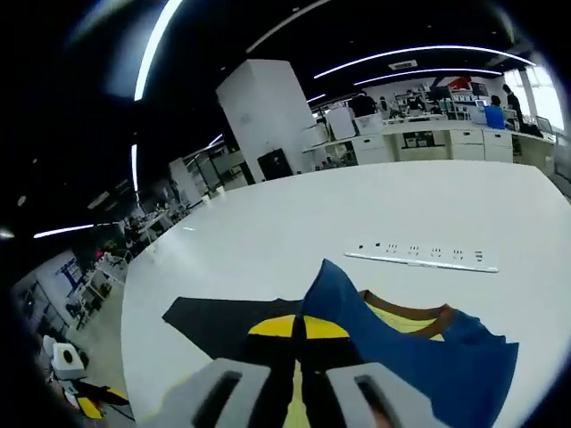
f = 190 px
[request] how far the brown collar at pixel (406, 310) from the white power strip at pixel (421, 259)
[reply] 10.5 centimeters.
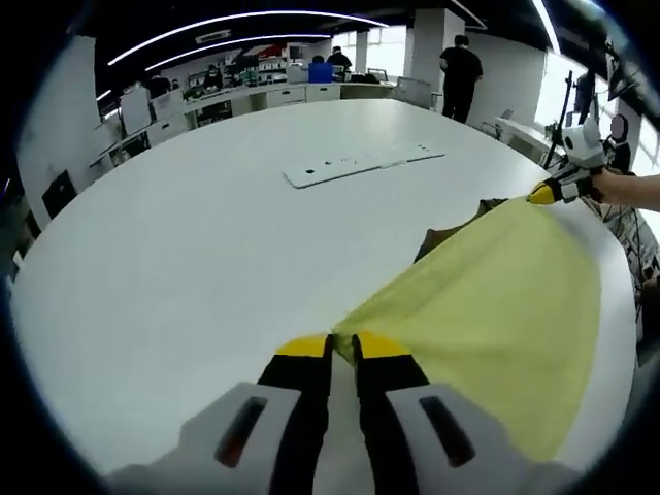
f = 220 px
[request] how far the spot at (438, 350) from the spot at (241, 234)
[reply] 18.9 centimeters.
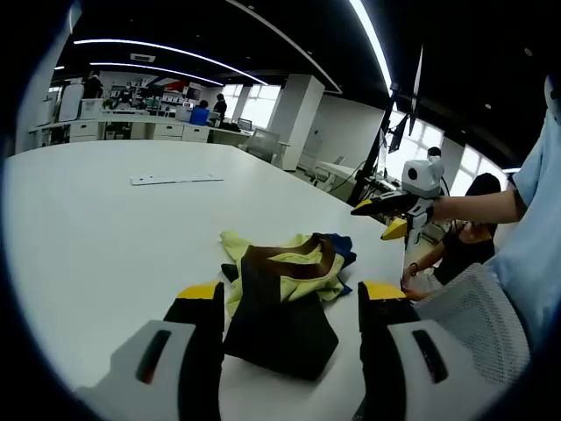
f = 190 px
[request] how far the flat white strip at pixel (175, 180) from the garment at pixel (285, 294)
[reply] 43.2 centimeters.
